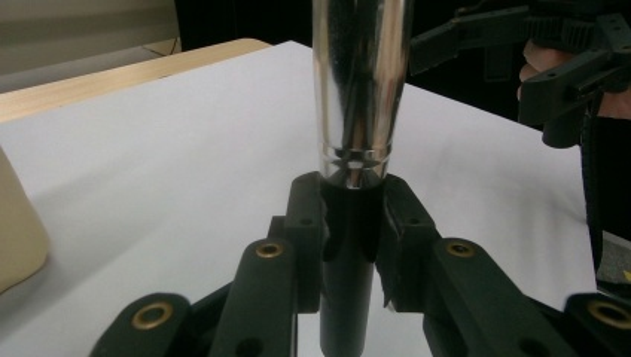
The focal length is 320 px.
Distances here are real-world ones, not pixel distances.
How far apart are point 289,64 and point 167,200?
337 mm

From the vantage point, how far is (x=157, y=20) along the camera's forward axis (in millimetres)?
1551

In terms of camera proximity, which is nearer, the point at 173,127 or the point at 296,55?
the point at 173,127

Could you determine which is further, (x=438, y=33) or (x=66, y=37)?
(x=66, y=37)

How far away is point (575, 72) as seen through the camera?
5.60 inches

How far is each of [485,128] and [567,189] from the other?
12.7 centimetres

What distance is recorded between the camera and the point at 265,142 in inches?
13.22

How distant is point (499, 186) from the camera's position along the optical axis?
343mm

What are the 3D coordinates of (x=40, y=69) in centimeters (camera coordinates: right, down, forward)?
(-105.4, -42.0, 122.7)

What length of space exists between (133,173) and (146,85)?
0.167 meters

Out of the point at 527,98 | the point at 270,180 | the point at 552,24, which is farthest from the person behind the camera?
the point at 270,180

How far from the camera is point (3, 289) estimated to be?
0.575 feet

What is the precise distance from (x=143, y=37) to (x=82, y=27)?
282mm

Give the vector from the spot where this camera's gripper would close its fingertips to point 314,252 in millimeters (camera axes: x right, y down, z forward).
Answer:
(-10, 10, -38)

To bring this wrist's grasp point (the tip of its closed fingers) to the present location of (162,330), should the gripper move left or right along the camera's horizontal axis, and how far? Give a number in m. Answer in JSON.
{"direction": "left", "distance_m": 0.035}

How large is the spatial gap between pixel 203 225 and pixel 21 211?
102mm

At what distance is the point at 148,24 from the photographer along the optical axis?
4.996 ft

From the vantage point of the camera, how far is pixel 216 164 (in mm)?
295

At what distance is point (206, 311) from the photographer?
0.212ft

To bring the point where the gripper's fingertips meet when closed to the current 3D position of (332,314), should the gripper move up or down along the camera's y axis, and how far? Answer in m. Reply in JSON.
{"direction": "down", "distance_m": 0.034}

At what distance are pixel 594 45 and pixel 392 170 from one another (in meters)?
0.189

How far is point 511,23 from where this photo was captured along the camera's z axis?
211 mm

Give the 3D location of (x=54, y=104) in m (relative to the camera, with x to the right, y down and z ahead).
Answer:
(-0.295, -0.083, 0.361)

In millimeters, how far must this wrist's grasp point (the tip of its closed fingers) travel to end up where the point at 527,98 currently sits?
104

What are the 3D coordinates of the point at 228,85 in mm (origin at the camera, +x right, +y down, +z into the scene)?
(-115, -122, 421)

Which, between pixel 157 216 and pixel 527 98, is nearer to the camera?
pixel 527 98

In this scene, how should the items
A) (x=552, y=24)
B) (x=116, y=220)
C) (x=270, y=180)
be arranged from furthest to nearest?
(x=270, y=180), (x=116, y=220), (x=552, y=24)
